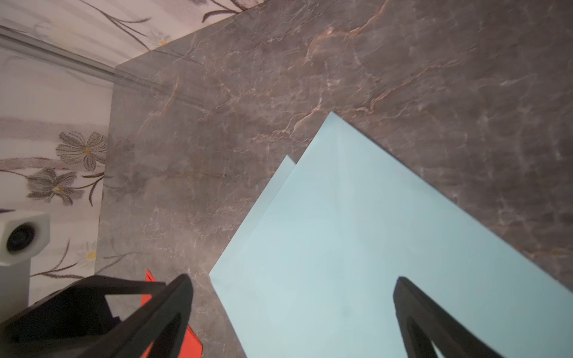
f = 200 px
would 3.4 cm of forward travel leave the gripper short of the light blue sheet seen at (x=355, y=225)
Write 1 for yes and 0 for no.
Answer: 1
If you want to line up with the light blue sheet seen at (x=355, y=225), is it a left or a right move?
Answer: right
